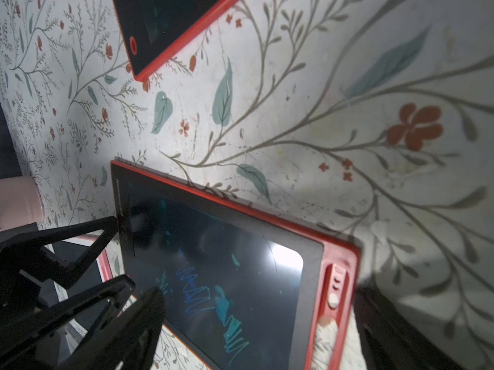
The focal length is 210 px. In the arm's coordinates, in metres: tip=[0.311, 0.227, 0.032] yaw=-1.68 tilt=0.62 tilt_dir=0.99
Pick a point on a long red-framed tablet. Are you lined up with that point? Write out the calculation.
Long red-framed tablet: pixel (250, 275)
Where the gripper would land, going straight down: (286, 273)
Gap right in the picture ≈ -0.024 m
Gap up in the picture ≈ -0.010 m
Picture right, in the arm's axes = (cos(yaw), sin(yaw)) = (cos(-1.68), sin(-1.68)) = (-0.109, -0.994)
Picture up, in the arm's axes = (-sin(yaw), cos(yaw)) = (0.994, -0.109)
Move = gap right · picture right + gap up · picture up = -0.024 · (-0.109, -0.994) + (-0.010) · (0.994, -0.109) = (-0.007, 0.025) m
Target = tip + move = (0.311, 0.227) + (-0.007, 0.025) = (0.304, 0.252) m
Distance to move = √((-0.007)² + 0.025²) = 0.026 m
Lined up (within 0.02 m)? 0.026 ≥ 0.02, so no
